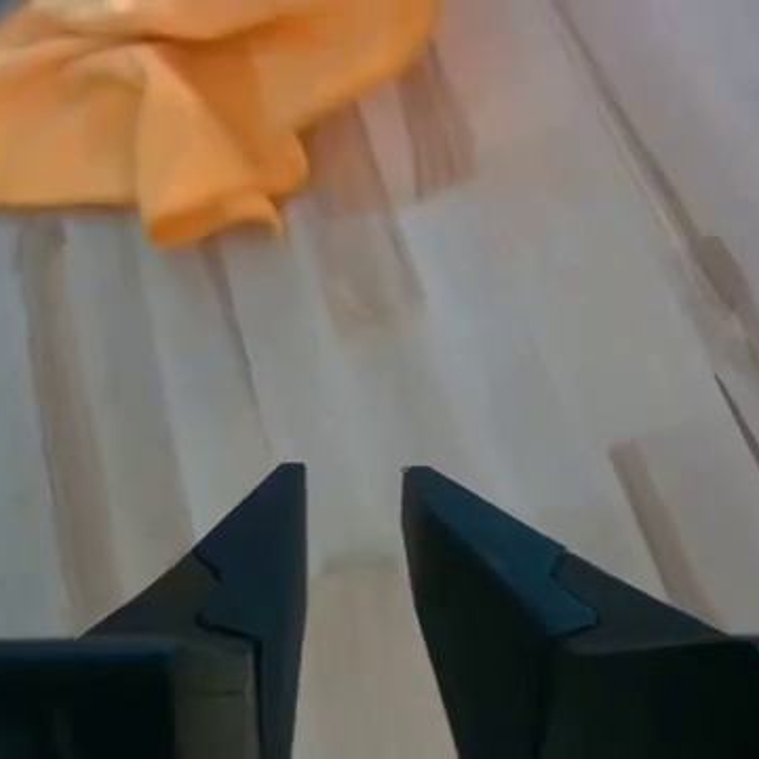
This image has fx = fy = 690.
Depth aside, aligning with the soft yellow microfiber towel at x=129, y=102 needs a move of 11 cm left and 7 cm up.
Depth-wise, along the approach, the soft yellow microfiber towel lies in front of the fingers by 30 cm.
